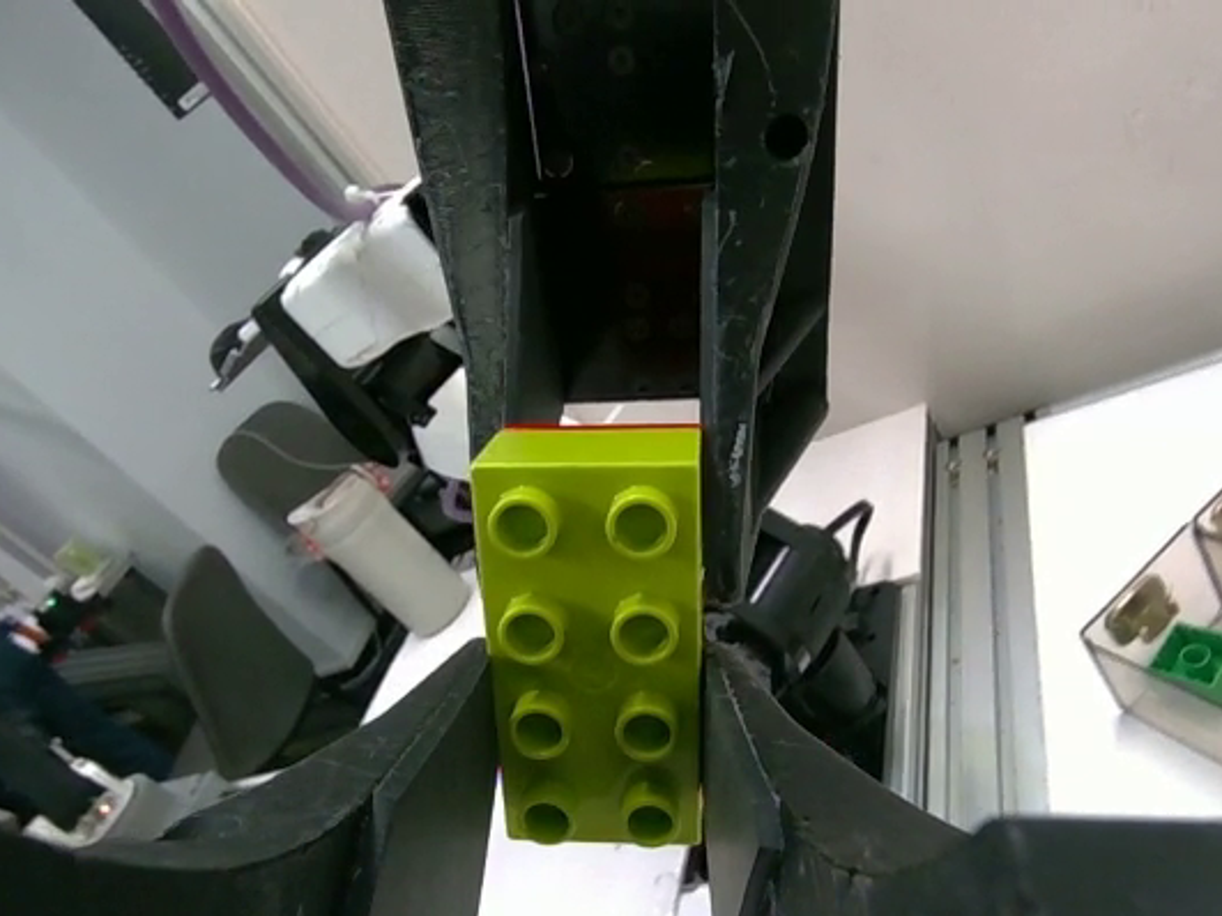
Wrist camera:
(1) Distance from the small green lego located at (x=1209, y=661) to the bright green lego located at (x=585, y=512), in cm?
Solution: approx 42.0 cm
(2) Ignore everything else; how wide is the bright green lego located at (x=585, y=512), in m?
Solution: I'd put it at 0.031 m.
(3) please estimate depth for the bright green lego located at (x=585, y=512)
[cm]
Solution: 12.3 cm or so.
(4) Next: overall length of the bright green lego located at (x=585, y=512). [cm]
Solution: My estimate is 6.4 cm.
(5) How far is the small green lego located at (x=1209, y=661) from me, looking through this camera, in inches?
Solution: Depth: 16.9 in.
